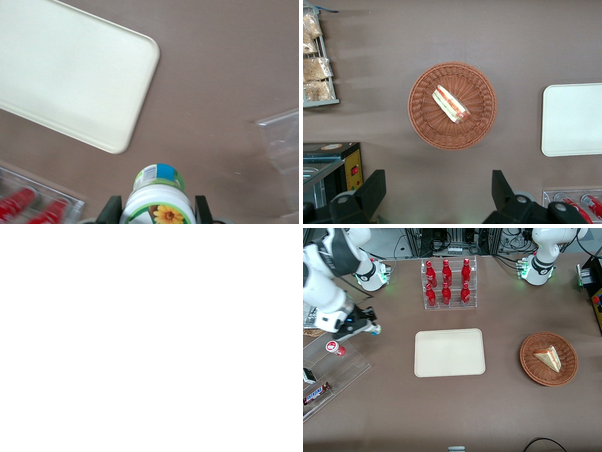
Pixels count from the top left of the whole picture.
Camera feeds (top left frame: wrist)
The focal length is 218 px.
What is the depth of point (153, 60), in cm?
45.7
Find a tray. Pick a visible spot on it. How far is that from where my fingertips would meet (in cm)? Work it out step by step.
Where the fingertips would meet: pixel (158, 203), depth ≈ 15.5 cm
Tray: pixel (68, 78), depth ≈ 48.2 cm
Ahead = object depth - fingertip depth = 48.2 - 15.5 = 32.7 cm
Right of the fingertips ≈ -22.2 cm
Down from the fingertips ≈ -16.5 cm
Straight-line distance = √(ahead² + right² + down²) = √(32.7² + (-22.2)² + (-16.5)²) = 42.8 cm
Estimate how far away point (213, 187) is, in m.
0.507
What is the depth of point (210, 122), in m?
0.477
